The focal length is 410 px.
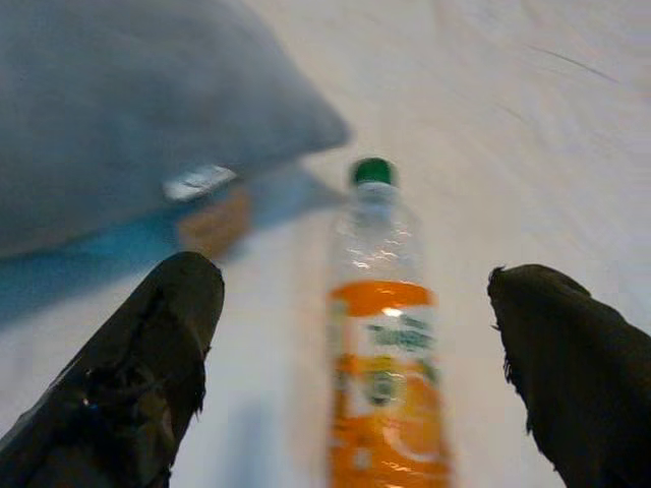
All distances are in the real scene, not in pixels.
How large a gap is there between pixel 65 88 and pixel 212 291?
12.7 centimetres

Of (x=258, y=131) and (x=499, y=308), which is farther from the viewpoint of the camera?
(x=258, y=131)

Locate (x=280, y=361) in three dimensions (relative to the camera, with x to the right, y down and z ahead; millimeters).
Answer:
(-24, 67, 232)

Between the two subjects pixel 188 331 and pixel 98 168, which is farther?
pixel 98 168

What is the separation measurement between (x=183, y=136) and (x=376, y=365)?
0.445ft

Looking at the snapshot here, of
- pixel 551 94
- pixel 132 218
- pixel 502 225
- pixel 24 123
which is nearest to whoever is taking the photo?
pixel 24 123

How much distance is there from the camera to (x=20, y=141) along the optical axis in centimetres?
16.1

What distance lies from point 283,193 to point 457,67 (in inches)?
9.91

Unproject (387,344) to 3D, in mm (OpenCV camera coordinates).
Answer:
(29, 48, 195)

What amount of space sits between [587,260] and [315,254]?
19.8 cm

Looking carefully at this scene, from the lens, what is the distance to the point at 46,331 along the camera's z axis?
0.737 ft

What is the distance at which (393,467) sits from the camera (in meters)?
0.171

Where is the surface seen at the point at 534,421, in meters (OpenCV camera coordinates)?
(0.041, 0.036, 0.082)

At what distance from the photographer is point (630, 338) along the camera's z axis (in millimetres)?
67

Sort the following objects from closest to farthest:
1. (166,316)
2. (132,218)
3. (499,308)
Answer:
(166,316) < (499,308) < (132,218)

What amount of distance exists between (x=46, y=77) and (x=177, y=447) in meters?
0.158

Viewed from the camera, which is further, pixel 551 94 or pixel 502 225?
pixel 551 94

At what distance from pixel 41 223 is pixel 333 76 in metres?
0.274

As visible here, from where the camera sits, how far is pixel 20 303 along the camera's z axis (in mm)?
229

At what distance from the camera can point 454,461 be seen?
0.213 meters

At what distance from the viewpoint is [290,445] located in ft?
0.693

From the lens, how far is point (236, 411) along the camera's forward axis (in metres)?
0.217

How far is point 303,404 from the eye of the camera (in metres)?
0.222
